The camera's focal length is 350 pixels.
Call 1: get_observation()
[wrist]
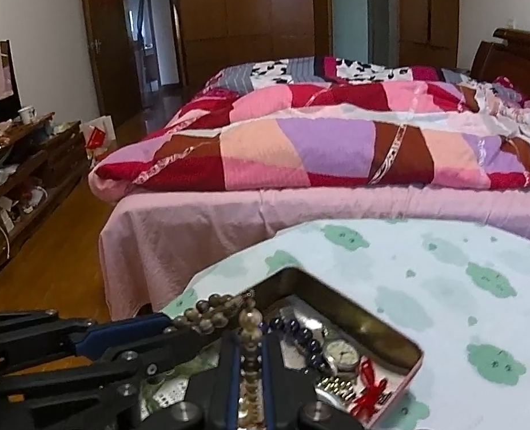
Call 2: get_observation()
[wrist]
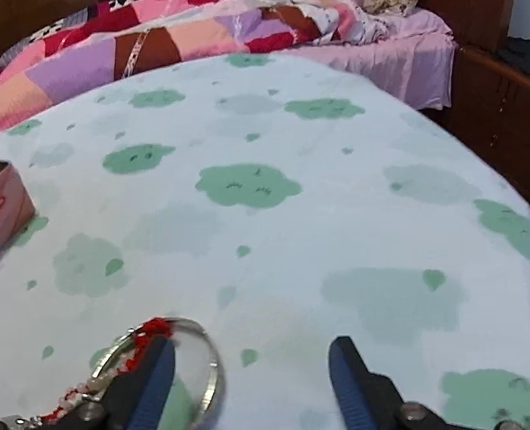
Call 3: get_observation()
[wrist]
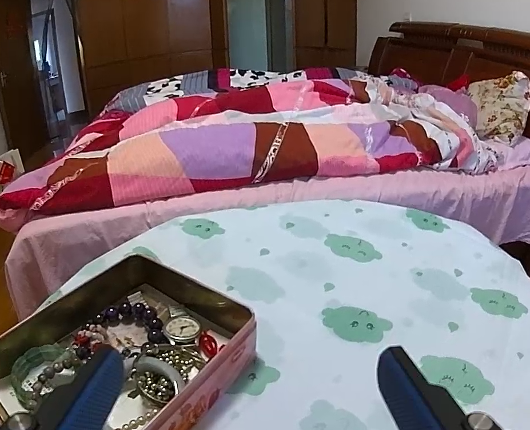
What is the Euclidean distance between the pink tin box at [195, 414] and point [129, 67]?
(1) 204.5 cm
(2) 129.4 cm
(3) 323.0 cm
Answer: (3)
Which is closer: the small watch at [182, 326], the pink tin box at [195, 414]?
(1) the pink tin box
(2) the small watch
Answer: (1)
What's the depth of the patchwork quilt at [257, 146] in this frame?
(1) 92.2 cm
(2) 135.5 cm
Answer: (1)
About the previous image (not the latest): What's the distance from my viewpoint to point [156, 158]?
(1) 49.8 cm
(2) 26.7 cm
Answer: (2)
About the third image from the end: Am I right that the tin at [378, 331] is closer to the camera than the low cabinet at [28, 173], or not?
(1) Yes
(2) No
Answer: (1)
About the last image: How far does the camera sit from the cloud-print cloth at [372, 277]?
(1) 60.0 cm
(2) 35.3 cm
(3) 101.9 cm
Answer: (2)
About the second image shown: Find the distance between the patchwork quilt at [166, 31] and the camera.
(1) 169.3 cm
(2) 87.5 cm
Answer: (2)
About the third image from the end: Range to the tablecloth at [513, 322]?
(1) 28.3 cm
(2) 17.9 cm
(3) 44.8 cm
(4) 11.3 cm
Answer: (1)
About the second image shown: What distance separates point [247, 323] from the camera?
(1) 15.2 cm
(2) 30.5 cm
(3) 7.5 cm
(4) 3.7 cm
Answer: (1)
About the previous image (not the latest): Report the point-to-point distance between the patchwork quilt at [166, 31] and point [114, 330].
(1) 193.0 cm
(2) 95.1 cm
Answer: (2)
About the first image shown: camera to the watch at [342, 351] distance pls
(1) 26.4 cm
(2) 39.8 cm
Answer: (1)
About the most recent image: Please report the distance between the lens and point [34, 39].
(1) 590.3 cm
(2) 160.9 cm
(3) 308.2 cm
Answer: (3)
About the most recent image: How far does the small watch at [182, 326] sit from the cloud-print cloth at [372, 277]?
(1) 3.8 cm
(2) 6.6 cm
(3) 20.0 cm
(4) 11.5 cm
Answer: (3)
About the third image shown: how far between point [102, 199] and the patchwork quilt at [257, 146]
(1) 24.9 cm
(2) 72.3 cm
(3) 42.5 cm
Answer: (3)
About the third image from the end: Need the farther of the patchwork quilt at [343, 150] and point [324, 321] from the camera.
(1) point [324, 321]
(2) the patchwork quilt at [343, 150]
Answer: (2)
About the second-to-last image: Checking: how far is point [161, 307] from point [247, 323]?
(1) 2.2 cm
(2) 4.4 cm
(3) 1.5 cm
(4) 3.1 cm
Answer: (2)
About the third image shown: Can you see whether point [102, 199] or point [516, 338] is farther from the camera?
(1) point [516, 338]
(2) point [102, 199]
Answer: (2)
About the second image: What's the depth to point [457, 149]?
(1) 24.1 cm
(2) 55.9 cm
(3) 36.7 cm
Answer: (1)
